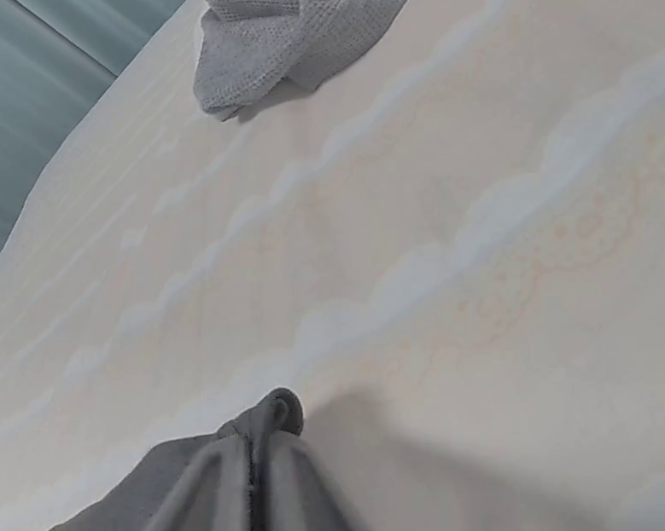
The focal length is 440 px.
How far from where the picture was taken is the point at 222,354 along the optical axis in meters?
0.16

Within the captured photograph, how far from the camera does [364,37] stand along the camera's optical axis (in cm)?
19.2

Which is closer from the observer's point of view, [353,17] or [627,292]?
[627,292]

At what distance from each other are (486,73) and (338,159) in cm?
6.2

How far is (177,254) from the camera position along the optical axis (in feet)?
0.72

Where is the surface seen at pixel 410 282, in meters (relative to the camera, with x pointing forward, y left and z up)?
(0.120, -0.021, -0.005)

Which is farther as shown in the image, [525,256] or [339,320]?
[339,320]

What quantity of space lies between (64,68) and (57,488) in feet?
5.17

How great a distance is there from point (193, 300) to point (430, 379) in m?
0.12

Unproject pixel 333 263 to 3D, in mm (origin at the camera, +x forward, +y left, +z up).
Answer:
(142, 0, 0)

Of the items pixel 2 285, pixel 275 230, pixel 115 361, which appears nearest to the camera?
pixel 275 230

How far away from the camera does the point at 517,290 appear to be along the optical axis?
99 millimetres

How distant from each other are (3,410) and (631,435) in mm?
404

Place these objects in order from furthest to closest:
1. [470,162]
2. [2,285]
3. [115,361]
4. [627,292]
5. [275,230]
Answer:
[2,285] > [115,361] > [275,230] > [470,162] > [627,292]

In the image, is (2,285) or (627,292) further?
(2,285)

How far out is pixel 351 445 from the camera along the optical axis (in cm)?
10.7

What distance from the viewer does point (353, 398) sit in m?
0.11

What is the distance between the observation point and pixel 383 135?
157 millimetres

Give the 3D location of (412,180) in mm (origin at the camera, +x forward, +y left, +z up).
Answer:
(137, -25, 26)

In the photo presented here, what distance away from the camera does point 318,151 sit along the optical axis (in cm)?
17.9

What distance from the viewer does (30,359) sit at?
1.018ft

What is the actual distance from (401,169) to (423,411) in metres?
0.08
